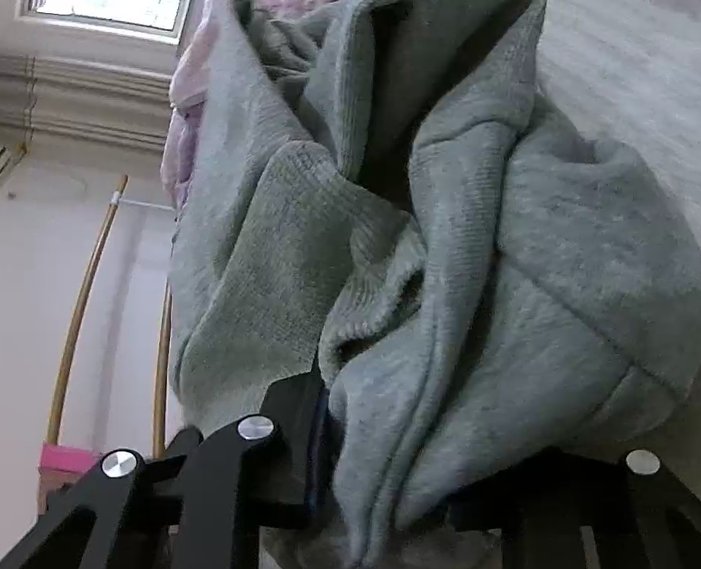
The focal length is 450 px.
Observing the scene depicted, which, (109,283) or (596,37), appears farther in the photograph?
(109,283)

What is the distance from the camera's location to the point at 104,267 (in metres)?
2.443

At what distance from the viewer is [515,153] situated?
74 millimetres

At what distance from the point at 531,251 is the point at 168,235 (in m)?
3.101

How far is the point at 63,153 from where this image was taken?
288.3 cm

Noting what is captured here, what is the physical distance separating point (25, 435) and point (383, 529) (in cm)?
222.8

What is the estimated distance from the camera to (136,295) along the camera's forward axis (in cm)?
242.3

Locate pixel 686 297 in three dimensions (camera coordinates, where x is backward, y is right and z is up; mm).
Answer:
(-62, 57, -4)

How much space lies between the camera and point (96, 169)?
304.8cm

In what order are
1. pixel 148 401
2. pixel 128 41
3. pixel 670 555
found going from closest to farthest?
pixel 670 555
pixel 148 401
pixel 128 41

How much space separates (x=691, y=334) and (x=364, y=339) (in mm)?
62

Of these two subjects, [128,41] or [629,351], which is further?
[128,41]

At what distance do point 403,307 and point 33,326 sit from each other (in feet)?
8.417

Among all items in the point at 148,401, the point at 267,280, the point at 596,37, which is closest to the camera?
the point at 267,280

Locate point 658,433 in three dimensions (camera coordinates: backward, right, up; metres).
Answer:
(-0.103, 0.087, -0.046)

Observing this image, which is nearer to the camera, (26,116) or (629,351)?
(629,351)

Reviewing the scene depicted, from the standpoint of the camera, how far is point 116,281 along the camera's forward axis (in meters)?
2.418

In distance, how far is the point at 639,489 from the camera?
0.204 ft

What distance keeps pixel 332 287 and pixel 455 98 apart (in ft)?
0.154

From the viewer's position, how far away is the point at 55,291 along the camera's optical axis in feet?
7.196

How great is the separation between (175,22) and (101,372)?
235.9 centimetres

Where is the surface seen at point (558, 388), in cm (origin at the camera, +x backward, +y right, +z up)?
(-6.4, 3.2, -1.7)

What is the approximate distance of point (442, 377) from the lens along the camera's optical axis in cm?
7.1
